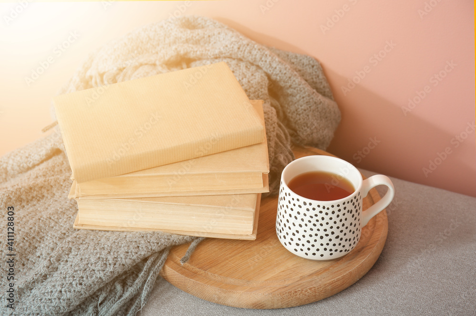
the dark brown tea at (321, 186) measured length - 69 millimeters
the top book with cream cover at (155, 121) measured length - 198 millimeters
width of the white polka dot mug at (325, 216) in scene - 120 millimeters
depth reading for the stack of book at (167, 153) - 519 millimeters
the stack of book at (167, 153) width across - 210 millimeters
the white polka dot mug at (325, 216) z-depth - 499 millimeters
